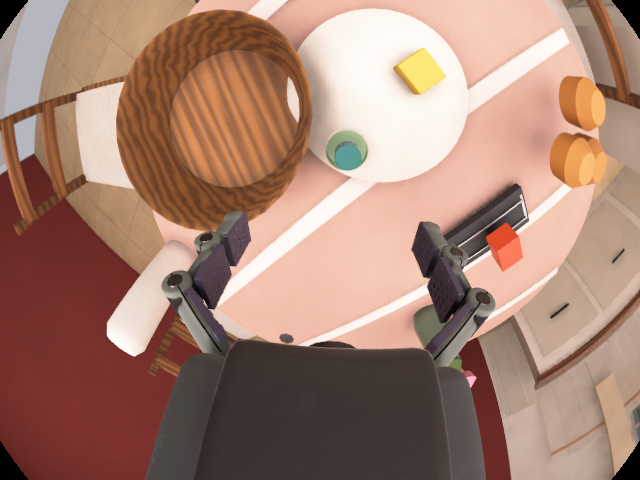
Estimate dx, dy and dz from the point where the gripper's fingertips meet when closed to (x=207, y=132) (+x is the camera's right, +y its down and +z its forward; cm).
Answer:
(-19.2, -16.9, 17.3)

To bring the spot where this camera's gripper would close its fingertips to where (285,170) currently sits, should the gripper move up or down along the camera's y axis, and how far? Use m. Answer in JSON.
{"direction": "up", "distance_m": 0.091}

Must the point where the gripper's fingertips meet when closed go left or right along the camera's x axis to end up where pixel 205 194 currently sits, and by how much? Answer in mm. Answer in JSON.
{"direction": "left", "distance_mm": 198}

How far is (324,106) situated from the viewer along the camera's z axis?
0.28m

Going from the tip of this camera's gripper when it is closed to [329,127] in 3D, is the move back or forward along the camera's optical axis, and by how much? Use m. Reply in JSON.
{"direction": "forward", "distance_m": 0.160}

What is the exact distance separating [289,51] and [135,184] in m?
0.28

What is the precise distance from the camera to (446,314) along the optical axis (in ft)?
0.30

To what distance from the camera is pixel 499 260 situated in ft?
1.04

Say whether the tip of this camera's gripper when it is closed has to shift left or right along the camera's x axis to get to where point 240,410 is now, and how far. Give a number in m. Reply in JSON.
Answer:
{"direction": "left", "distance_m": 0.017}

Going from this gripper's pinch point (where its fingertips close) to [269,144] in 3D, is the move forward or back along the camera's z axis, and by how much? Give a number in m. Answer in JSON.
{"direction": "forward", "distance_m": 0.183}

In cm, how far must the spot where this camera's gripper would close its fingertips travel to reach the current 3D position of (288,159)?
21.2

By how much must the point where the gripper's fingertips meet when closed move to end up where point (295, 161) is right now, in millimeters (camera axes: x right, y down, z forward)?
(-40, -96, 145)

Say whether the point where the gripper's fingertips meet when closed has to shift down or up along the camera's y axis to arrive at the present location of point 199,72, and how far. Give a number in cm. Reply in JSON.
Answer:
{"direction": "up", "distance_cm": 26.2}

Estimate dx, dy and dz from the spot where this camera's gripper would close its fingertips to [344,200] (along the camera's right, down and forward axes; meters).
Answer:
(0.035, -0.063, 0.252)

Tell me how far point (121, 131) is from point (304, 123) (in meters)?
0.28

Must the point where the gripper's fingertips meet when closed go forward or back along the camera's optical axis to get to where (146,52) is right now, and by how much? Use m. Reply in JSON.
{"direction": "forward", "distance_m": 0.020}

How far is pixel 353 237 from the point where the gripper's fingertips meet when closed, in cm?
30.7

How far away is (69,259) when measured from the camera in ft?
3.87

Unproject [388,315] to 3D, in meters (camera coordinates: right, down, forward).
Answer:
(0.188, 0.207, 0.583)

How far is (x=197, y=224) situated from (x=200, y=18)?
27.9 cm
